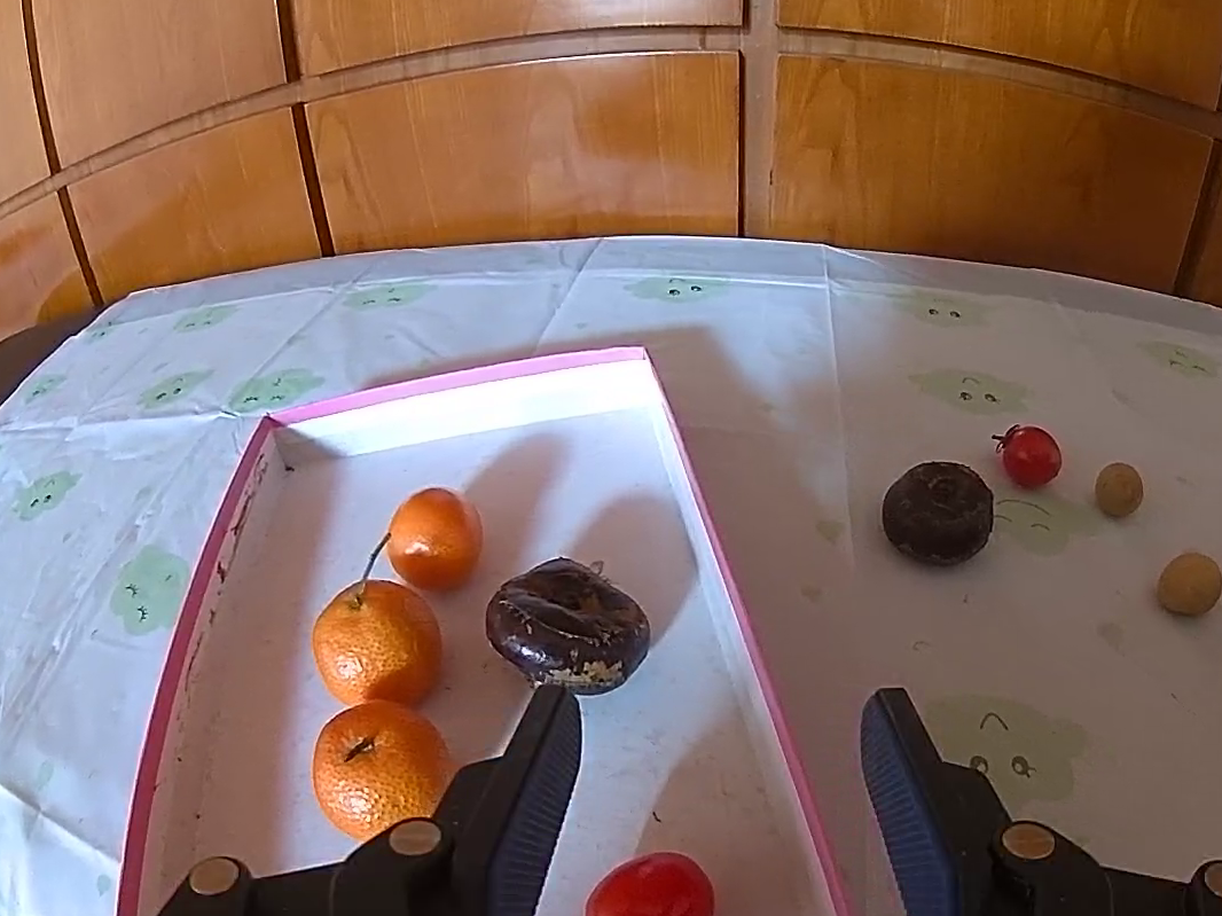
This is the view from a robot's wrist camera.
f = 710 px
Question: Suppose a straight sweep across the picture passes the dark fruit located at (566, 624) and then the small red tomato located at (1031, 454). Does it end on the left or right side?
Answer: Right.

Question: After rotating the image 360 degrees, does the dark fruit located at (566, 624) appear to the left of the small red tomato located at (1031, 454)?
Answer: Yes.

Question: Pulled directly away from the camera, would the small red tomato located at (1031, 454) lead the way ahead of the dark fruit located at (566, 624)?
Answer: Yes.

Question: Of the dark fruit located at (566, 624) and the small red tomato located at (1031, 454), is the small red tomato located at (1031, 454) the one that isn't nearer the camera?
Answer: Yes.

